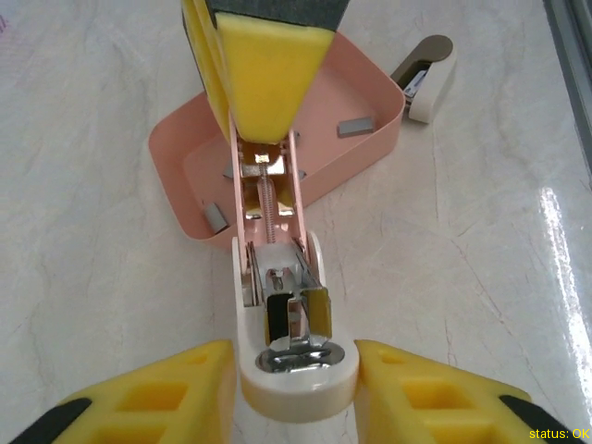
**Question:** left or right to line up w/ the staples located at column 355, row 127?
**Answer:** Hmm, right.

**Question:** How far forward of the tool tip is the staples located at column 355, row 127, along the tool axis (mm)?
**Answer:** Looks like 229 millimeters.

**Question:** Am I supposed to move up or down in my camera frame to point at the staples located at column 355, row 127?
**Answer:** I'd say up.

